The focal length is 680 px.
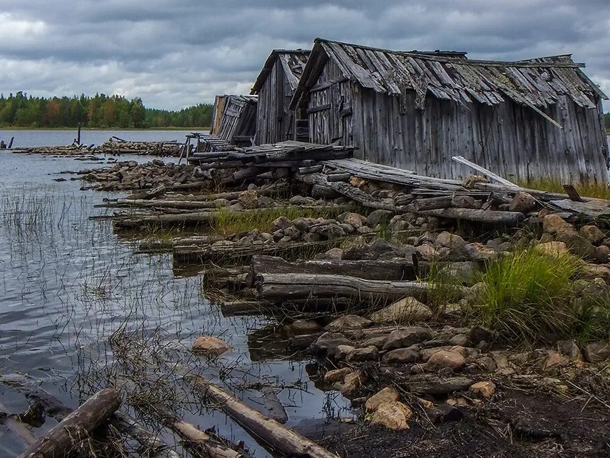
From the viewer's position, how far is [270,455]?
15.3ft

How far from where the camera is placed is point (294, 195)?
18.5 metres

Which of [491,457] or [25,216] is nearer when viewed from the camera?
[491,457]

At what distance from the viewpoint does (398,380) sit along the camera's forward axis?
540cm

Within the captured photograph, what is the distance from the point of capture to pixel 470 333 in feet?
20.2

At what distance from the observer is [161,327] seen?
308 inches

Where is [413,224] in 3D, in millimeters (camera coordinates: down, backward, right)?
(-72, -11915, 1911)

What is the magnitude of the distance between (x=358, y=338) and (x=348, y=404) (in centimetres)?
116

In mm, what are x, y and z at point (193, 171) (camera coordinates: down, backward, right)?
(-1946, -23105, -3762)

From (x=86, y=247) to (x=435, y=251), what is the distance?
678 cm

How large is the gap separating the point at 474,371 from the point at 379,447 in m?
1.37

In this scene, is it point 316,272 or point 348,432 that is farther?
point 316,272

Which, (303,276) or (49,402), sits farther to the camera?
(303,276)

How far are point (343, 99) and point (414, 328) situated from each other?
504 inches

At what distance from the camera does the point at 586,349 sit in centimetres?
566

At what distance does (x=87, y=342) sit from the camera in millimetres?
7281

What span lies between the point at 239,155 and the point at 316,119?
2.93m

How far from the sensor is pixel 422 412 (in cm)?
488

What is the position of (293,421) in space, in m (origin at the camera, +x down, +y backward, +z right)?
(1.49, -5.29, -0.09)

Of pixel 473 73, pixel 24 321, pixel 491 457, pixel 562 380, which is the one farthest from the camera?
pixel 473 73

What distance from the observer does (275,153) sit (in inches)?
727

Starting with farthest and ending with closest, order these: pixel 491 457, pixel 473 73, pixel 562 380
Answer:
pixel 473 73 → pixel 562 380 → pixel 491 457

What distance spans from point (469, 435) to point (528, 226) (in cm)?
598
